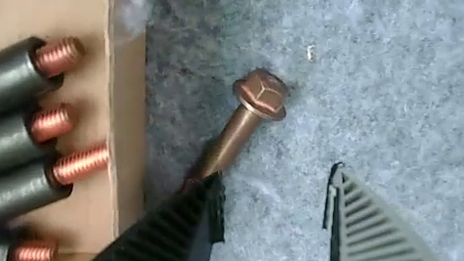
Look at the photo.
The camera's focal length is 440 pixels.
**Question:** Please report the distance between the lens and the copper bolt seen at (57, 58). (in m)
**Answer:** 0.136 meters

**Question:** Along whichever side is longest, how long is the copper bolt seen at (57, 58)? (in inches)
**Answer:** 0.6 inches

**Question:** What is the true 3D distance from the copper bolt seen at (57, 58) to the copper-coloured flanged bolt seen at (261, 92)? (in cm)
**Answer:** 6.4 centimeters

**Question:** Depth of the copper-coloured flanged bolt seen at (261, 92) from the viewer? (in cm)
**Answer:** 14.4 centimeters

